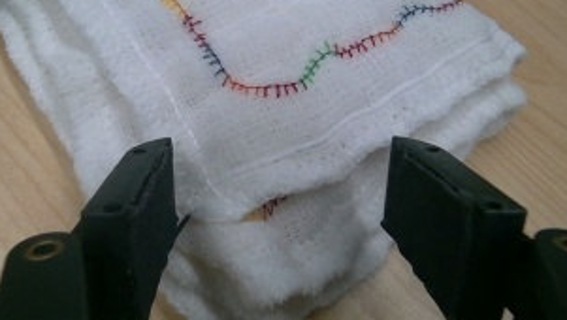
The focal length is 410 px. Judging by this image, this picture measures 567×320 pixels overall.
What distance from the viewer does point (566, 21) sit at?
18.0cm

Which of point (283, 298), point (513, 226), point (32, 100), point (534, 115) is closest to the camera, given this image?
point (513, 226)

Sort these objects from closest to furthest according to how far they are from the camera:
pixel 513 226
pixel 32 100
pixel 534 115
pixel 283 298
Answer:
pixel 513 226 < pixel 283 298 < pixel 32 100 < pixel 534 115

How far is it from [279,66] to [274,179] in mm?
29

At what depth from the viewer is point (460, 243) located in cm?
7.1

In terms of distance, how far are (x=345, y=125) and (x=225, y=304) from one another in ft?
0.17

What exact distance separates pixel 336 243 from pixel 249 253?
0.03 metres

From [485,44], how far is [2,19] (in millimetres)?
151

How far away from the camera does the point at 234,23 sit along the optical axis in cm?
10.5

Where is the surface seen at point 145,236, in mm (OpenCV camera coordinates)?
(-23, 13, 68)

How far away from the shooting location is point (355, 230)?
113 mm

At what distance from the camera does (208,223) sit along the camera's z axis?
8.9cm

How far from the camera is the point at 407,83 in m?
0.11

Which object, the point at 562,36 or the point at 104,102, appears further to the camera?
the point at 562,36

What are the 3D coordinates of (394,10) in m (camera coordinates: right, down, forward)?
(0.034, -0.046, 0.127)

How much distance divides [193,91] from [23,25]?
6.1cm

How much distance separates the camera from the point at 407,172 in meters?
0.09

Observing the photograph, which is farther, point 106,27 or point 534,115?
point 534,115

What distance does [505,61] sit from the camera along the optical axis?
4.96 inches

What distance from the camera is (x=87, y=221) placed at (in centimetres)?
6.1

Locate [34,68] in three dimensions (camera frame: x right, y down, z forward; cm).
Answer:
(-7.1, -2.6, 11.0)

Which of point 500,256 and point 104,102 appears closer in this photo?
point 500,256
